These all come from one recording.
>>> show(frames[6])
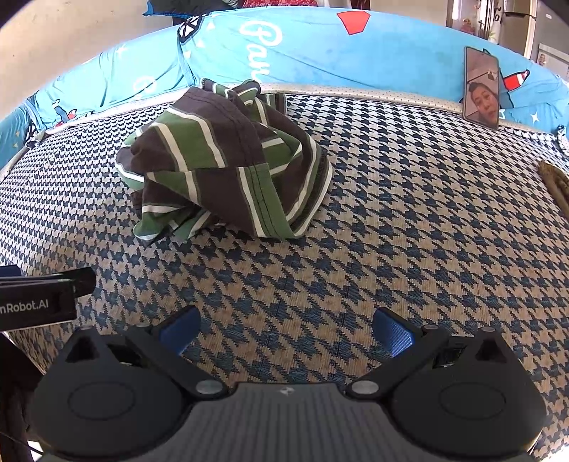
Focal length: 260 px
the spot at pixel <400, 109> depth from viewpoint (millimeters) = 366
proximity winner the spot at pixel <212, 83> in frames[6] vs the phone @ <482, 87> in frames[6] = spot at pixel <212, 83> in frames[6]
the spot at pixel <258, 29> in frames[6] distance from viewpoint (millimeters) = 374
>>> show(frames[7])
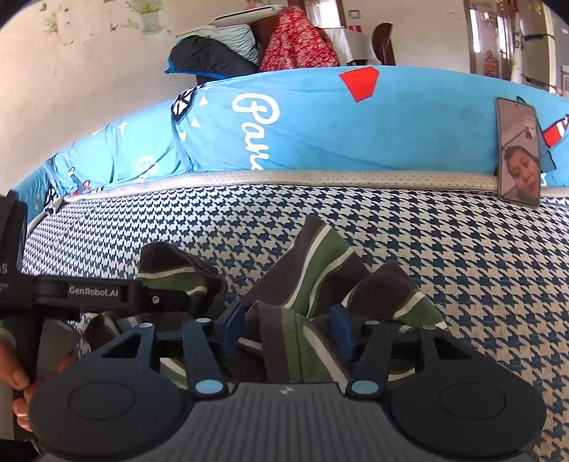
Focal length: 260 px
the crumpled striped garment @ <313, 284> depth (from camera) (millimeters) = 213
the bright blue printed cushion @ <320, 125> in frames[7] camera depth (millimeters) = 374
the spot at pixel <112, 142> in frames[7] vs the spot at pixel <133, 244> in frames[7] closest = spot at pixel <133, 244> in frames[7]
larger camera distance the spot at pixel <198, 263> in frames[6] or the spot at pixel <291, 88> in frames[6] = spot at pixel <291, 88> in frames[6]
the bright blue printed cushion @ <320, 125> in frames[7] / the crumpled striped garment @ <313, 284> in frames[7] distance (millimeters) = 273
